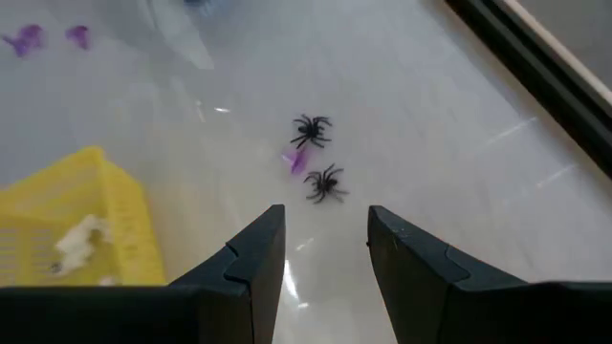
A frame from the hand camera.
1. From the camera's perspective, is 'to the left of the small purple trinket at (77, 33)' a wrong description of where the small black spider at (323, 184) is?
yes
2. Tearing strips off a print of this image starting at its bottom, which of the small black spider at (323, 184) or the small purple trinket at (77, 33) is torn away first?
the small black spider
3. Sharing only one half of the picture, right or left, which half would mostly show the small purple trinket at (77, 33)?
left
